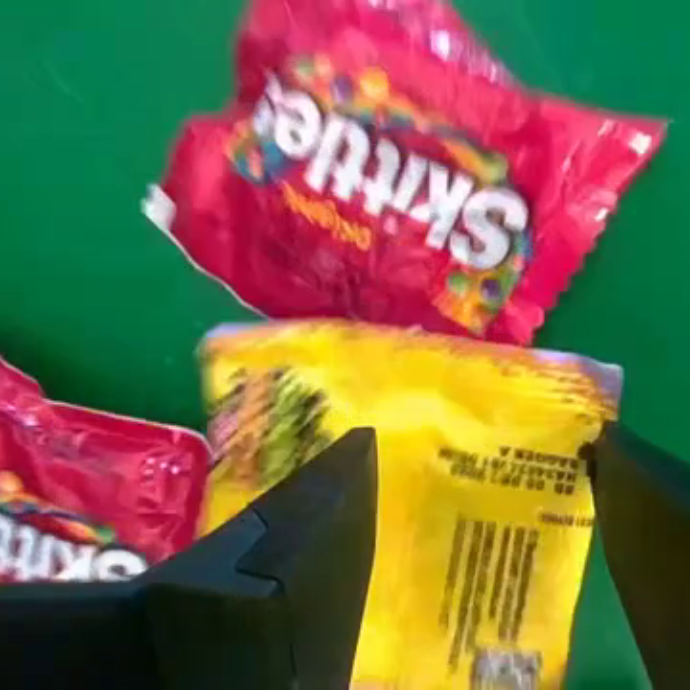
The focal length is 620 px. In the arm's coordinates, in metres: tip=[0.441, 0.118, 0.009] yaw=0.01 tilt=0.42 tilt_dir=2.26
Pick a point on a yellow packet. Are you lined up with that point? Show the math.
Yellow packet: pixel (422, 518)
Where the gripper would land: (492, 451)
Gap right in the image ≈ -0.012 m
Gap up in the image ≈ -0.013 m
Image right, in the arm's axes = (cos(yaw), sin(yaw)) = (cos(0.01), sin(0.01)) = (1.000, 0.010)
Image up, in the arm's axes = (-sin(yaw), cos(yaw)) = (-0.010, 1.000)
Move = gap right × image right + gap up × image up = -0.012 × (1.000, 0.010) + (-0.013) × (-0.010, 1.000) = (-0.012, -0.013) m
Target = tip + move = (0.441, 0.118) + (-0.012, -0.013) = (0.429, 0.105) m
Length of the move = √((-0.012)² + (-0.013)²) = 0.018 m
Lined up (within 0.02 m)? 0.018 < 0.02, so yes
